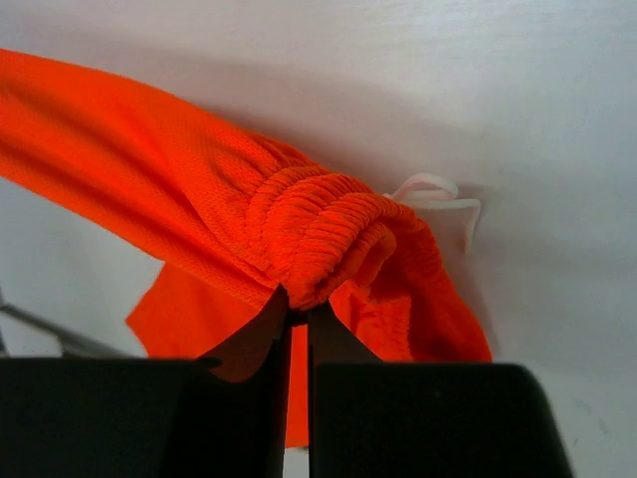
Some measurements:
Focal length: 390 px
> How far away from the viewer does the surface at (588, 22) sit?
204 millimeters
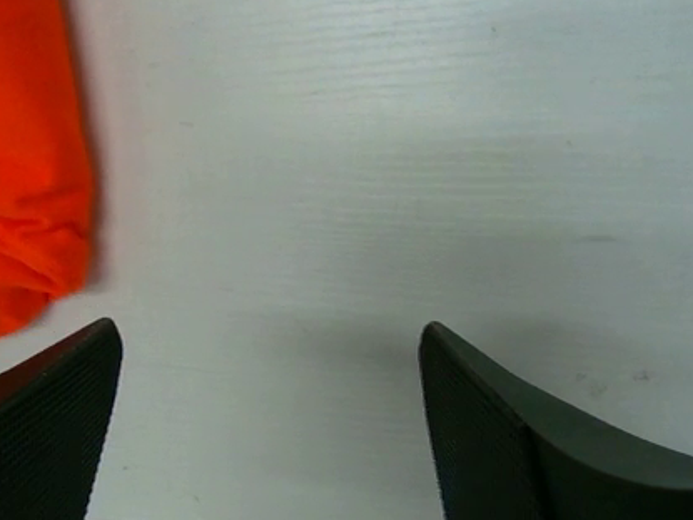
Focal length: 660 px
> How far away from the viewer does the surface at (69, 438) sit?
115 millimeters
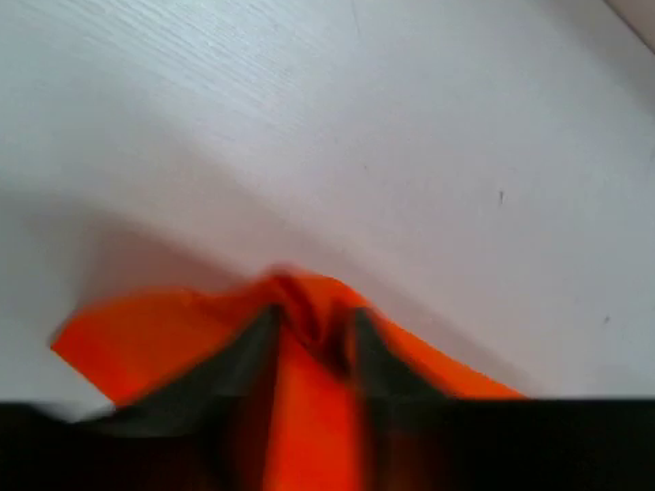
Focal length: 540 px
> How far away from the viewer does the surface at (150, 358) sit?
311 millimeters
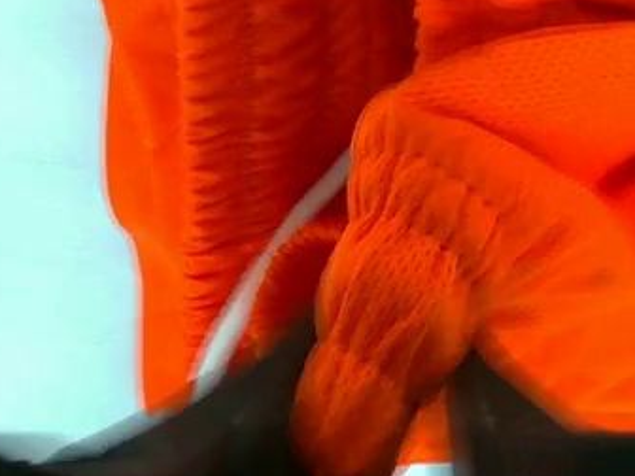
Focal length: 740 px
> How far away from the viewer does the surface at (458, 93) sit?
130 millimeters
